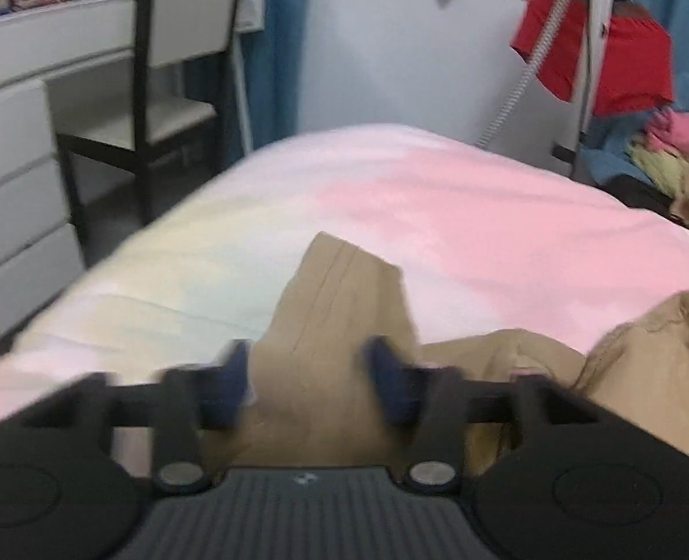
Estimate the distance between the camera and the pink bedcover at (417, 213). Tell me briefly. The camera is 9 inches from the pink bedcover at (417, 213).
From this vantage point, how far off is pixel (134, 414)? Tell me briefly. 3 inches or so.
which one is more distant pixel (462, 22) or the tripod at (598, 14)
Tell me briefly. Pixel (462, 22) is farther.
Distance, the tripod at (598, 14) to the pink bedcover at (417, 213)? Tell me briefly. Best guess: 27 inches.
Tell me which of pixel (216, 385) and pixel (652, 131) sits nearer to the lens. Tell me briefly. That would be pixel (216, 385).
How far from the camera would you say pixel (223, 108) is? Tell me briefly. Somewhere near 47 inches.
